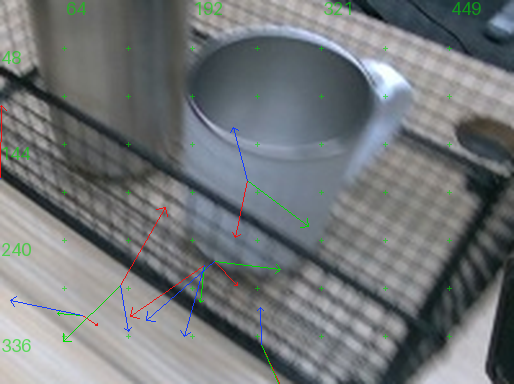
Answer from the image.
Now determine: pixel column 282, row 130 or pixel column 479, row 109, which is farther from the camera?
pixel column 479, row 109
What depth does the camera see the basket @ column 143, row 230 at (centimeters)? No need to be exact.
33
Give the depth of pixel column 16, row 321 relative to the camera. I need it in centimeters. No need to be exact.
28
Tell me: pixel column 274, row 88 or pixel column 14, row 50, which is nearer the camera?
pixel column 274, row 88
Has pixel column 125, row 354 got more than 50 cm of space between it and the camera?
No
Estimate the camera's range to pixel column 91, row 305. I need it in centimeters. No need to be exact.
29
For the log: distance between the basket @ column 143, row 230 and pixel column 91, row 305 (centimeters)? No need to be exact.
6
